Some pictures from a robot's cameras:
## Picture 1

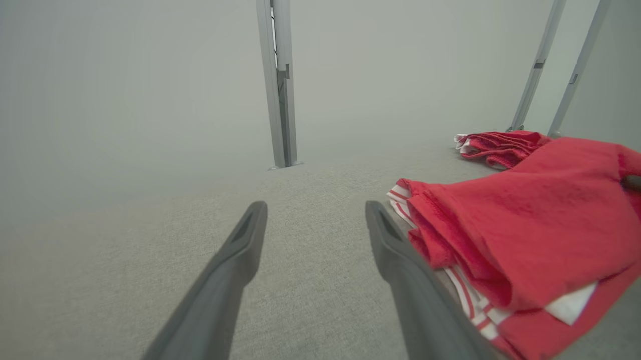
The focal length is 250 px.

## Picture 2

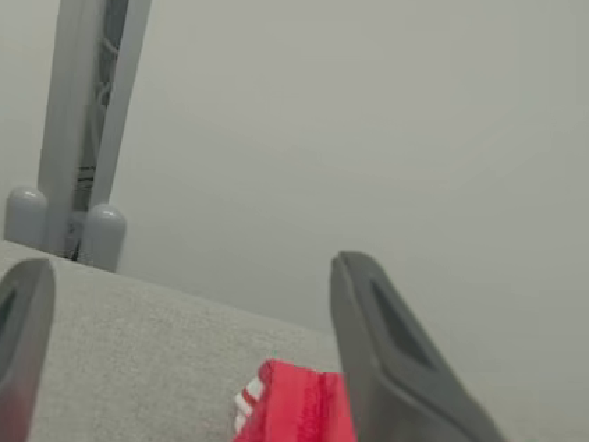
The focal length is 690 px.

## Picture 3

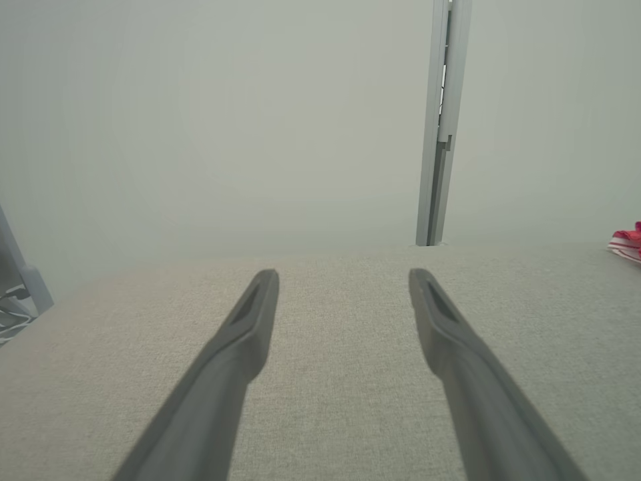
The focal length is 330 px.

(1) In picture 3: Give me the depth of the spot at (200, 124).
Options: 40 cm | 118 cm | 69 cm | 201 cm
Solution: 69 cm
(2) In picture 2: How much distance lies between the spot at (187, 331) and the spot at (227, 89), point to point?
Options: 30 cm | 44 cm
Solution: 30 cm
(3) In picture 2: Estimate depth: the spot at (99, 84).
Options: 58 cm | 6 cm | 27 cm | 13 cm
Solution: 58 cm
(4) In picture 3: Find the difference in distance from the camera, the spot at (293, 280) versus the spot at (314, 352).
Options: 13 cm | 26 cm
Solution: 13 cm
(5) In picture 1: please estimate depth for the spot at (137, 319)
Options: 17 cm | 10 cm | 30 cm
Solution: 17 cm
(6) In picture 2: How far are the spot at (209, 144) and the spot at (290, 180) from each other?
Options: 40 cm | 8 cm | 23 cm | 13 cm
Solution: 8 cm
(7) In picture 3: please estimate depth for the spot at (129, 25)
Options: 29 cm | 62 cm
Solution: 62 cm
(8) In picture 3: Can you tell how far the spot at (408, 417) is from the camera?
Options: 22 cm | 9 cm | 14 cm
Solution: 22 cm
